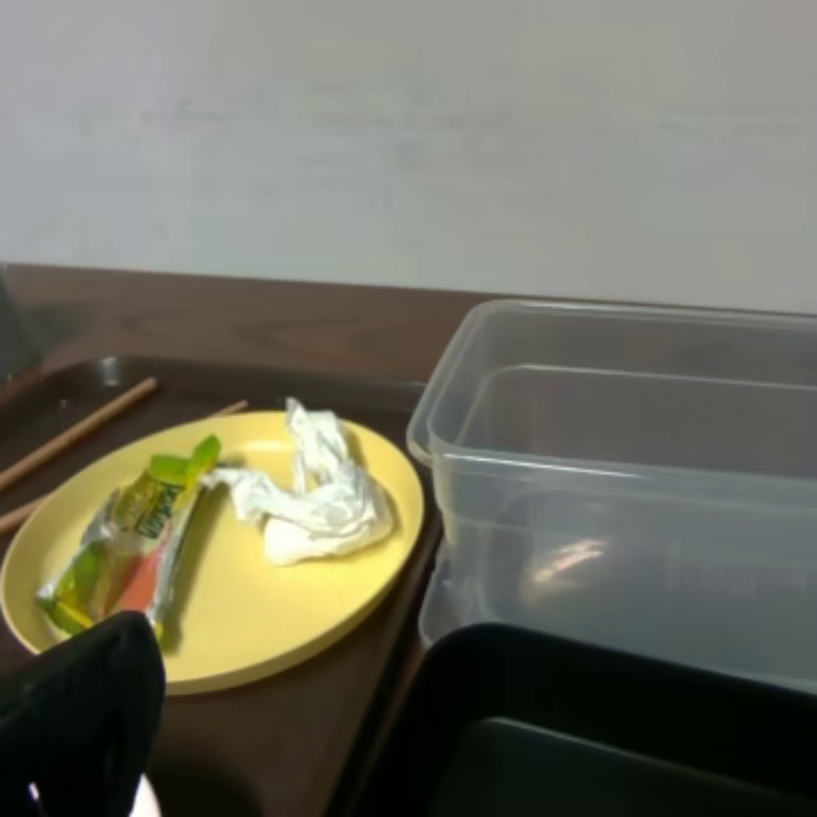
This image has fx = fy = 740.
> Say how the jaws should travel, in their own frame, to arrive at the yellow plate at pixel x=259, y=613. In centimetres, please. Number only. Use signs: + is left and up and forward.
10.9, -14.3, 18.0
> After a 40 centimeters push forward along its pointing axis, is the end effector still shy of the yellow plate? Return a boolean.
false
